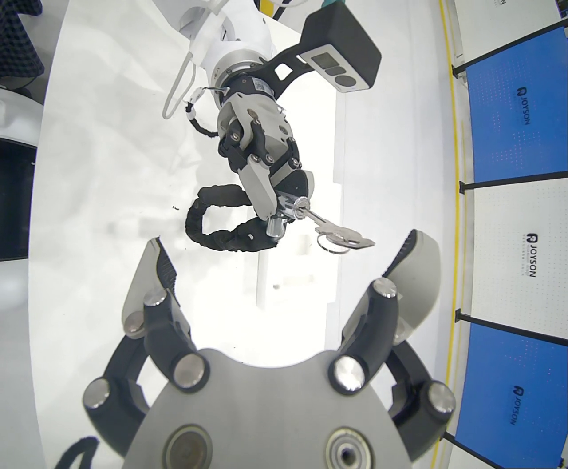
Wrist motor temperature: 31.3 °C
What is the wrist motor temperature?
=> It's 31.3 °C
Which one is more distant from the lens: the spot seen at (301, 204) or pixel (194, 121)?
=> Pixel (194, 121), it's more distant.
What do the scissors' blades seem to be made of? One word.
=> Metal
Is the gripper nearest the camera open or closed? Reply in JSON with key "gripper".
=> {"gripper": "open"}
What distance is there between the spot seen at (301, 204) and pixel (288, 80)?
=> roughly 0.147 metres
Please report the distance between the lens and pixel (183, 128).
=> About 0.396 metres from the camera.
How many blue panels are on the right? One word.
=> Two
